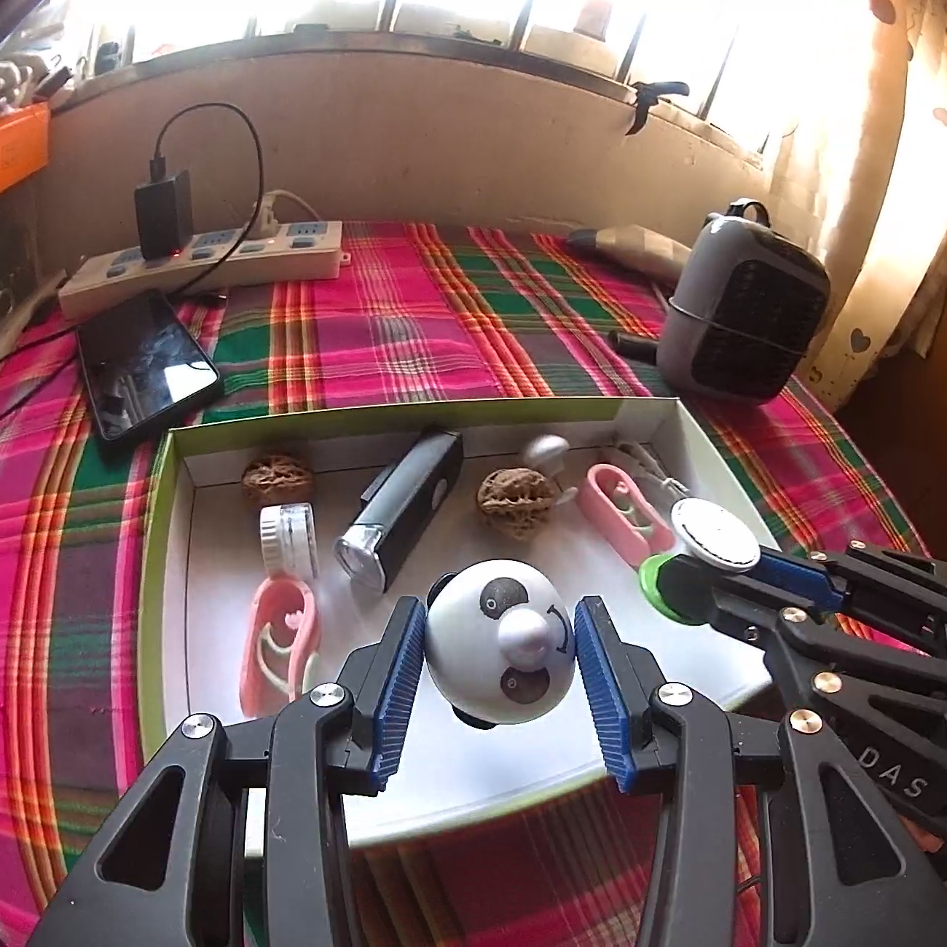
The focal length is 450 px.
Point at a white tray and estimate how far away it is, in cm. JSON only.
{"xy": [167, 525], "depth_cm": 12.8}
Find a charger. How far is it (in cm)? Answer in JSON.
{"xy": [207, 266], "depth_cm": 25.2}
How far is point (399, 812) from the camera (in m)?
0.112
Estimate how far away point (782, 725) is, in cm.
6.5
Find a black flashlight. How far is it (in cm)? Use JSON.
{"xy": [404, 507], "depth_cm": 15.3}
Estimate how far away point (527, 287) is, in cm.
35.7
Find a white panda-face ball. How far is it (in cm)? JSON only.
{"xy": [499, 642], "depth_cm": 10.7}
